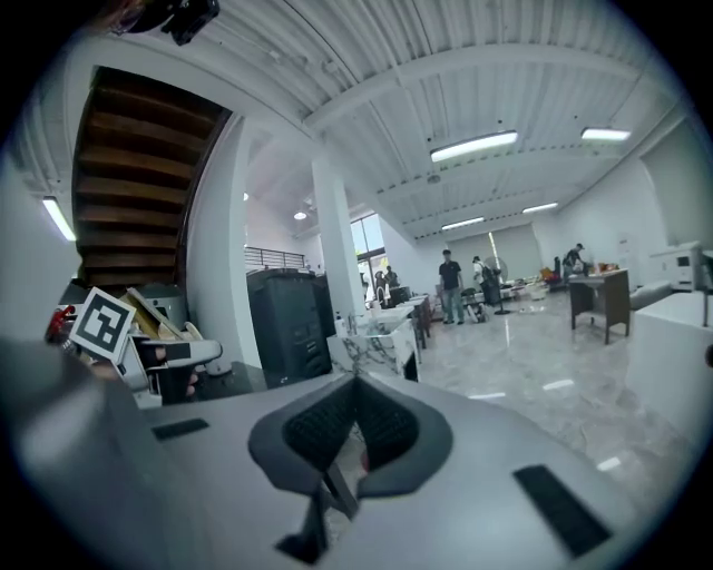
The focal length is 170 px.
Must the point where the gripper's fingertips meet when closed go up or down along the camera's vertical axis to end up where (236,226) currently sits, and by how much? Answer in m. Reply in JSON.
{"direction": "up", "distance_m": 0.419}

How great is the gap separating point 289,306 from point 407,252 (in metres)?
3.968

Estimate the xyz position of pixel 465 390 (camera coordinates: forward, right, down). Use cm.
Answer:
(126.4, 98.3, 95.4)

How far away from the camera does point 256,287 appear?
3.389ft

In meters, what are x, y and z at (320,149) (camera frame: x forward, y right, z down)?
(1.471, -0.415, -1.474)

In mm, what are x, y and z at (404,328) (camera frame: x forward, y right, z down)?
(1026, 289, 262)

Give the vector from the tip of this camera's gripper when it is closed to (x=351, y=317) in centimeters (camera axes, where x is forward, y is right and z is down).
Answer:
(110.5, -5.0, 16.8)

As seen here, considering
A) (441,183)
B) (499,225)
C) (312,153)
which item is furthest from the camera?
(499,225)

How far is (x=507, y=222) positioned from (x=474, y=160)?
2.453 metres

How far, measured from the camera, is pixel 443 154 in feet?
5.185

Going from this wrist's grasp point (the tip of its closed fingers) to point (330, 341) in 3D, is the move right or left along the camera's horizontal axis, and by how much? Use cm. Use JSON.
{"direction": "left", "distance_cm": 17.8}

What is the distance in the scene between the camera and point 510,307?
341.1 cm

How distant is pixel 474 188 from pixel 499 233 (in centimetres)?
173.8

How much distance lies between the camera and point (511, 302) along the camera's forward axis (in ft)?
12.662

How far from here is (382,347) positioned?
2.804ft

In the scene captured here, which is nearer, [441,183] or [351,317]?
[351,317]

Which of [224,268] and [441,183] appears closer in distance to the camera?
[224,268]

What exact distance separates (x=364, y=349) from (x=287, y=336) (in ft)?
1.783

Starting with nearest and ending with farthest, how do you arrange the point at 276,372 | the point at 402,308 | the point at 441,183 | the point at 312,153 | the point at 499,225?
1. the point at 276,372
2. the point at 312,153
3. the point at 402,308
4. the point at 441,183
5. the point at 499,225

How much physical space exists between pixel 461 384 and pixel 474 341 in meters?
1.247

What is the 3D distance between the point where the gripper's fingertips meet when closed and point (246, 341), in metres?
0.951

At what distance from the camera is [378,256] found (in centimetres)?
437.5

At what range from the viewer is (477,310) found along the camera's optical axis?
3.361 metres

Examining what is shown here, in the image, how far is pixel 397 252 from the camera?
459.5 cm

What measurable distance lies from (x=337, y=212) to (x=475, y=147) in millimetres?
1867

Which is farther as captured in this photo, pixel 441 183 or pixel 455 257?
pixel 455 257

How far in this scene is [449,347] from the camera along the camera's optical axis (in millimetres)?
2346
